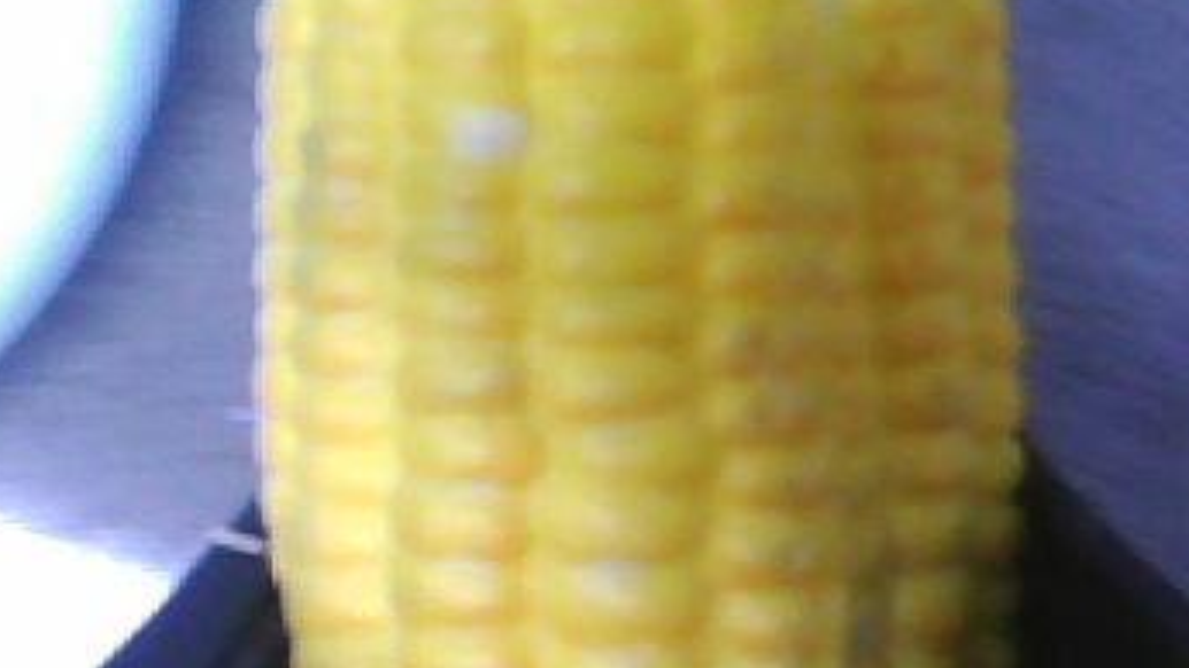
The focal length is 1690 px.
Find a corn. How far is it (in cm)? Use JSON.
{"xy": [642, 346], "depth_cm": 8.3}
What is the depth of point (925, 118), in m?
0.093
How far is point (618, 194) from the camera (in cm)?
8.4
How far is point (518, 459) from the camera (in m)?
0.083
